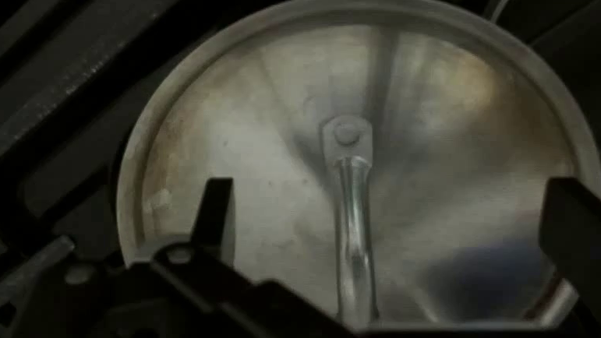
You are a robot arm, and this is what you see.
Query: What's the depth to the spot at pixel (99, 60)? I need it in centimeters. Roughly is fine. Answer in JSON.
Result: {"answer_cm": 21}
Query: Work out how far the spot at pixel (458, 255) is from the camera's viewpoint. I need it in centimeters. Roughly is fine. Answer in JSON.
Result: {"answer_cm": 21}
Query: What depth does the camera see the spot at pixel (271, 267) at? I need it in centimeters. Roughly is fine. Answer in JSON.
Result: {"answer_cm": 22}
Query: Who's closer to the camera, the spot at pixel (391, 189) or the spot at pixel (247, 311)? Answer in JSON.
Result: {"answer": "spot at pixel (247, 311)"}
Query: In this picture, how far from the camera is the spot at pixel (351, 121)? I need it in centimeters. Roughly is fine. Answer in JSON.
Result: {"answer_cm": 20}
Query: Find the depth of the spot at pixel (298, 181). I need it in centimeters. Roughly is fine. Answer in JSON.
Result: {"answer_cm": 21}
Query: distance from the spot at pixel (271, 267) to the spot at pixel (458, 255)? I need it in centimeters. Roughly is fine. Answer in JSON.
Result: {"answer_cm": 7}
